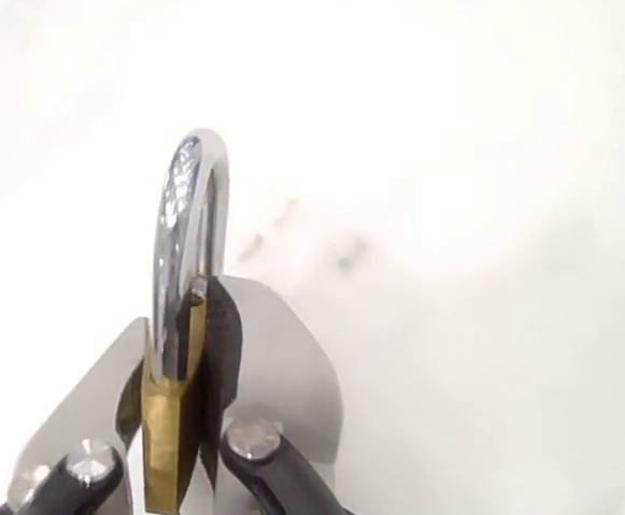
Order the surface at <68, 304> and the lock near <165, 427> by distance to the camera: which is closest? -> lock near <165, 427>
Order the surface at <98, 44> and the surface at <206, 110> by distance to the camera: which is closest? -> surface at <206, 110>
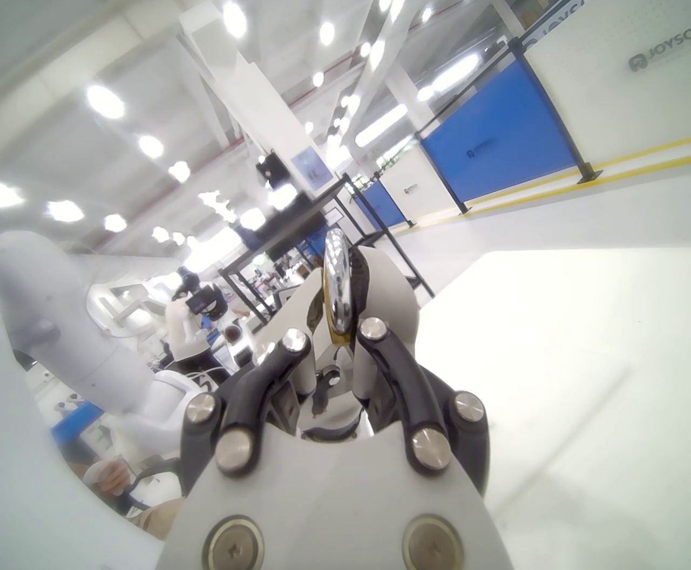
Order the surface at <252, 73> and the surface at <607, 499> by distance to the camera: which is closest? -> surface at <607, 499>
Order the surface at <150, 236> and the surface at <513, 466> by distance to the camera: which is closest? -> surface at <513, 466>
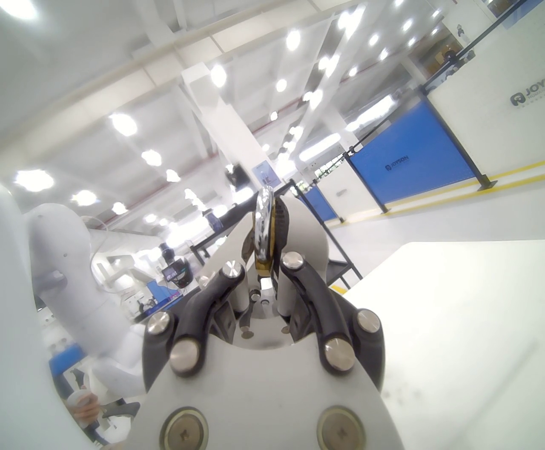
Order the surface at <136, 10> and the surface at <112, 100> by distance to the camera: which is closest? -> surface at <136, 10>
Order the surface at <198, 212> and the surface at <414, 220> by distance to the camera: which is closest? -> surface at <414, 220>
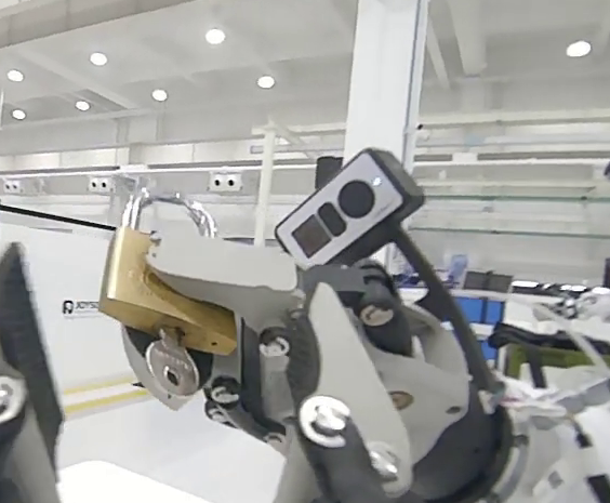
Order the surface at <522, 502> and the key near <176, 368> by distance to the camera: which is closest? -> key near <176, 368>
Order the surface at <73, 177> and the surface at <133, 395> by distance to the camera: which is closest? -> surface at <133, 395>
